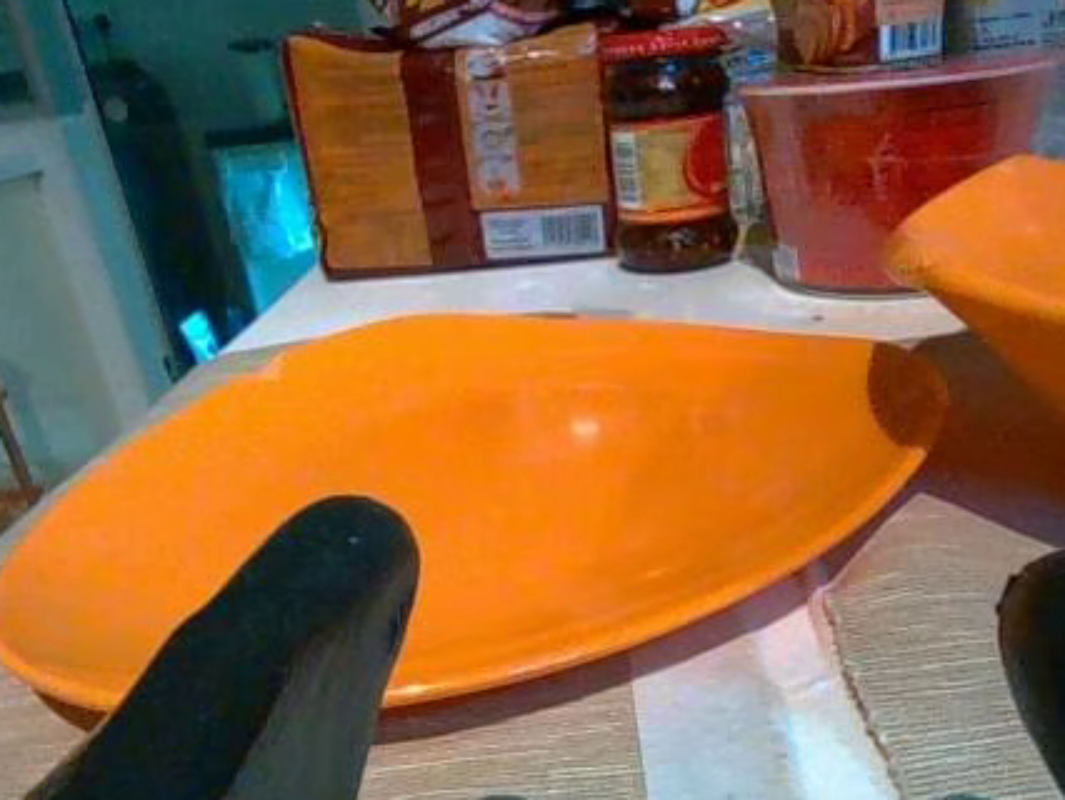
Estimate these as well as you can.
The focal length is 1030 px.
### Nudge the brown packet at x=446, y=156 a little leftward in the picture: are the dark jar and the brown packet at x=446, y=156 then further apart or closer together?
further apart

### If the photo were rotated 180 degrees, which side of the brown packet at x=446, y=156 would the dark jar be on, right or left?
left

